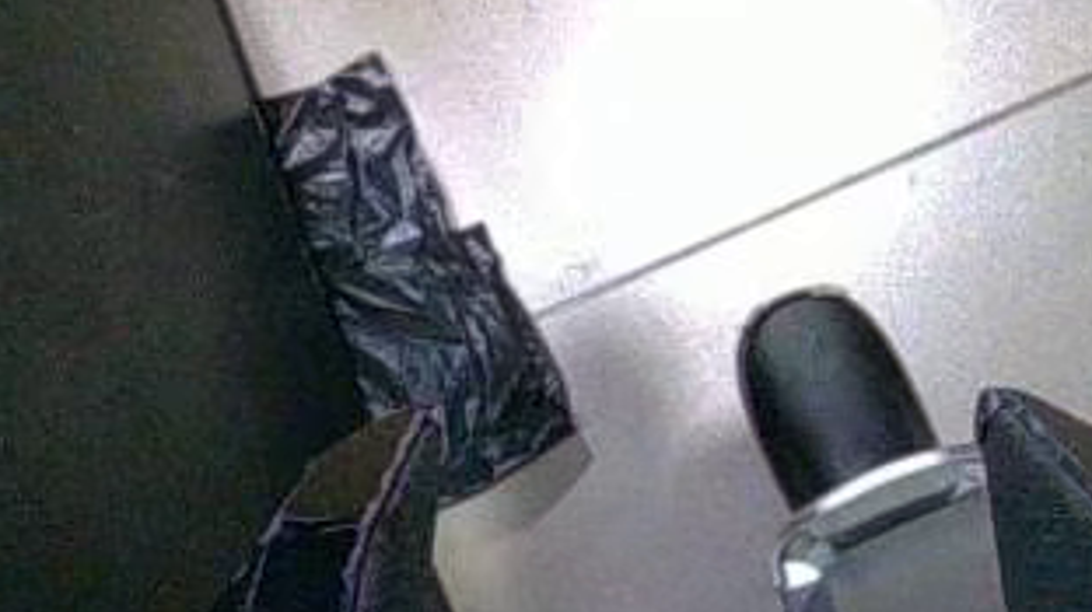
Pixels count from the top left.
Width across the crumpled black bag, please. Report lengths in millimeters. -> 78
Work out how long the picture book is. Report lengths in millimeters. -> not found
